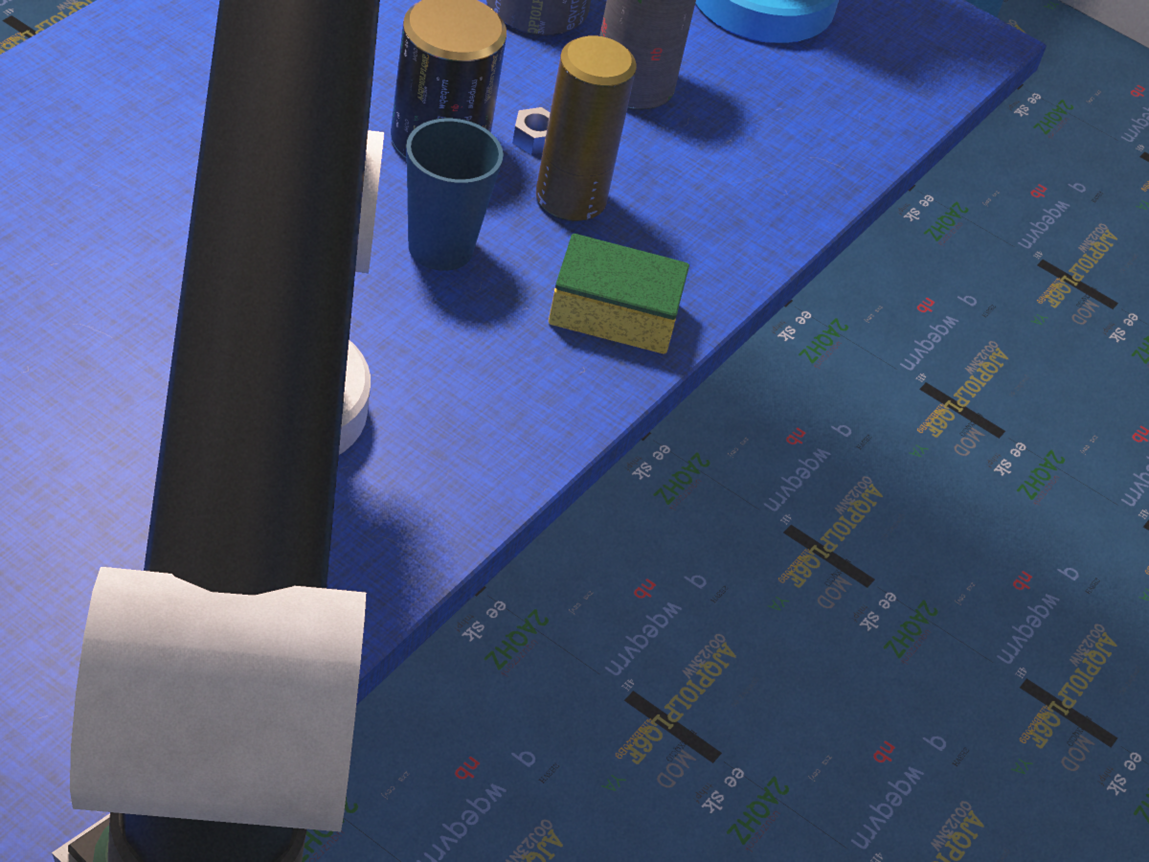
Between point (x=395, y=744) and the sponge @ (x=618, y=293), the nearer to the camera turns out to be the sponge @ (x=618, y=293).
distance from point (x=409, y=35) to the can @ (x=585, y=127) is roughly fourteen centimetres
The depth gap between point (x=273, y=85) and the farther can @ (x=585, y=127) is sixty-eight centimetres.
From where the picture was taken, point (x=637, y=281) is about one hundred forty-seven centimetres away.
Judging by eye, point (x=1082, y=261) is three hundred two centimetres from the camera.
Going straight from the nut @ (x=531, y=129) to the sponge @ (x=618, y=293) covers twenty centimetres.
